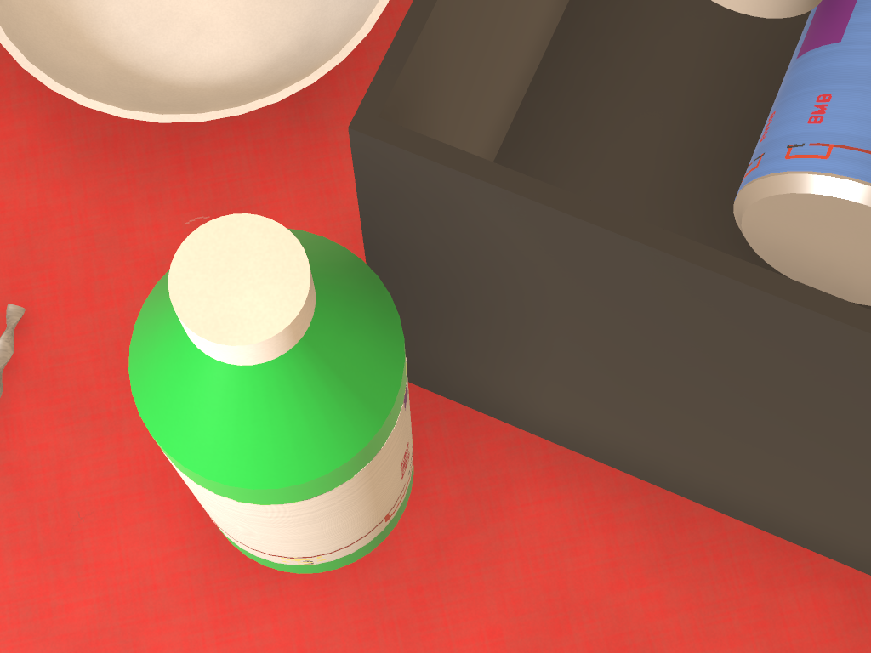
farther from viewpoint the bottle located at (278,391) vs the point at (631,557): the point at (631,557)
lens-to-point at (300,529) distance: 38.2 cm
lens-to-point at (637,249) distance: 30.2 cm
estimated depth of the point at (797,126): 42.6 cm
